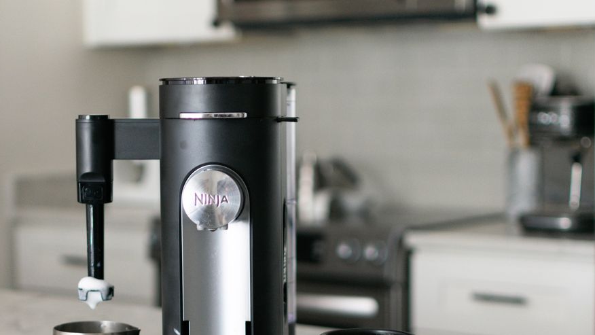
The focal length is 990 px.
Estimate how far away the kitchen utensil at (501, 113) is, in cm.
307.6
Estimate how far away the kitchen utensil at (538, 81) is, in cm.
306.4
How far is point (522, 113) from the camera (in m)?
3.00
